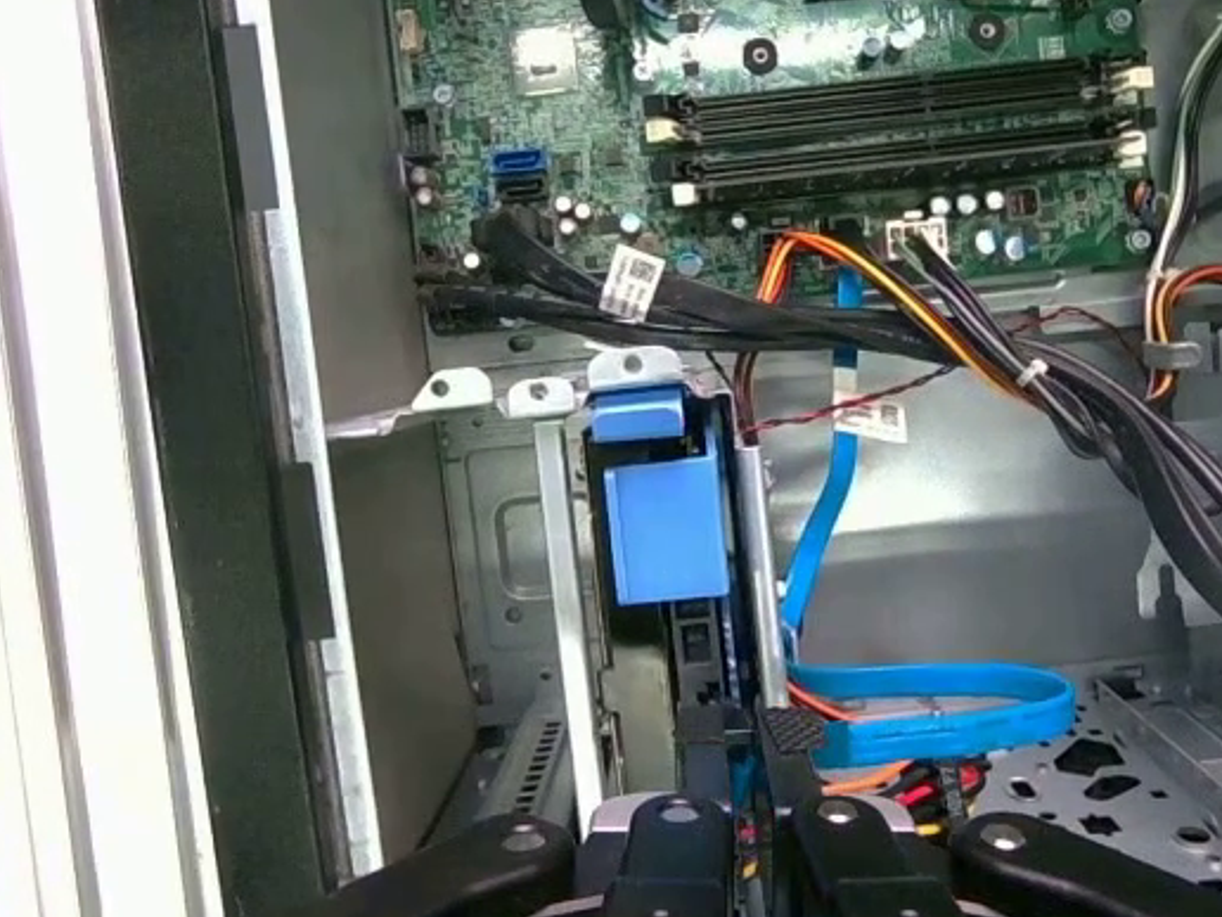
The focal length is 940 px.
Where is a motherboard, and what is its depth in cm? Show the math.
Pixel: (690, 34)
Edges: (394, 50), (1140, 50)
Size in the image = 1140 - 394 = 746 px
Actual size ~ 24.9 cm
Depth = focal length * actual size / size in the image = 940 * 24.9 / 746 = 31.4 cm
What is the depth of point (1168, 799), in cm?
26.1
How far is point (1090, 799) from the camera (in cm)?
26.6
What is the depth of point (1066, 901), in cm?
9.8
